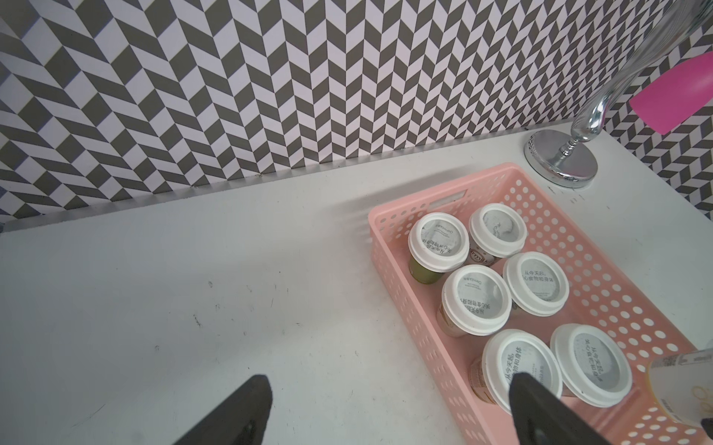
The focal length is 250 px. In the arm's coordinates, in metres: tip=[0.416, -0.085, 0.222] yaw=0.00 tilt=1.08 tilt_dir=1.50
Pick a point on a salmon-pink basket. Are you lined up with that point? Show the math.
Salmon-pink basket: at (607, 303)
Where the gripper would land if it went straight down: (351, 406)
Error right in the picture ~ 0.319 m
Error up in the picture ~ 0.103 m
Picture right, in the arm's axes = (cos(yaw), sin(yaw)) = (cos(0.00), sin(0.00)) = (1.000, 0.000)
Picture up, in the arm's axes = (-sin(yaw), cos(yaw)) = (0.000, 1.000)
Move = error right * picture right + error up * picture up = 0.319 * (1.000, 0.000) + 0.103 * (0.000, 1.000) = (0.319, 0.103) m
Target = tip + move = (0.416, -0.085) + (0.319, 0.103) = (0.735, 0.018) m
Distance to move = sqrt(0.319**2 + 0.103**2) = 0.335 m
Lined up (within 0.02 m)? 0.335 >= 0.02, so no
